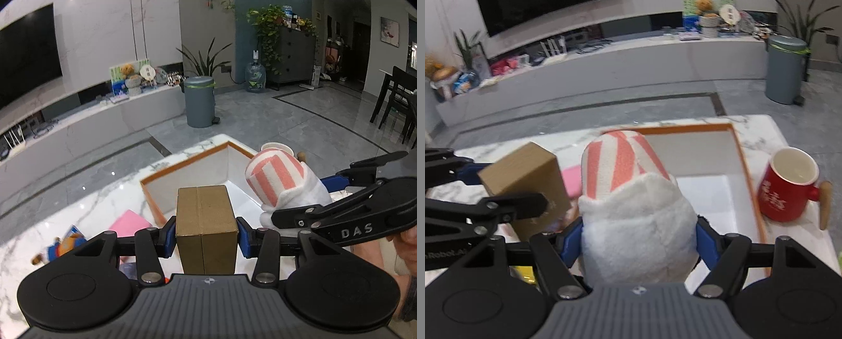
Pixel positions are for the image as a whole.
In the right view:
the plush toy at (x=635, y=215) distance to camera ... 0.11m
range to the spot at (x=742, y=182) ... 0.30m
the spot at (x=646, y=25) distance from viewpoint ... 1.61m
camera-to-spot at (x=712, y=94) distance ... 1.43m
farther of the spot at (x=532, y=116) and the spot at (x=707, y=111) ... the spot at (x=532, y=116)
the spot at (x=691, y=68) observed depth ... 1.54m
